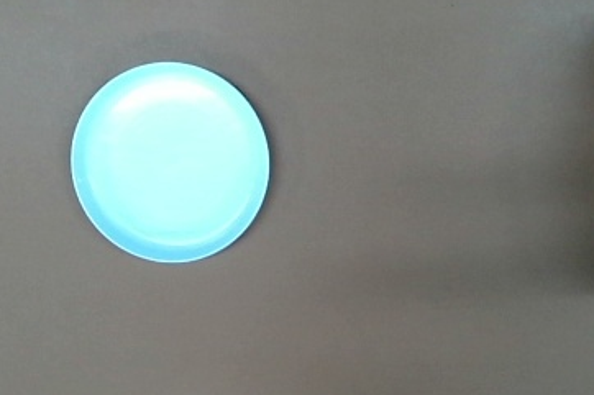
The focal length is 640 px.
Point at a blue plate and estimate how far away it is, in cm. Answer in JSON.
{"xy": [171, 163], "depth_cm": 60.0}
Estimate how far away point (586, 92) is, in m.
0.57
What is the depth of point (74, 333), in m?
0.64
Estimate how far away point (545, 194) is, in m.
0.59
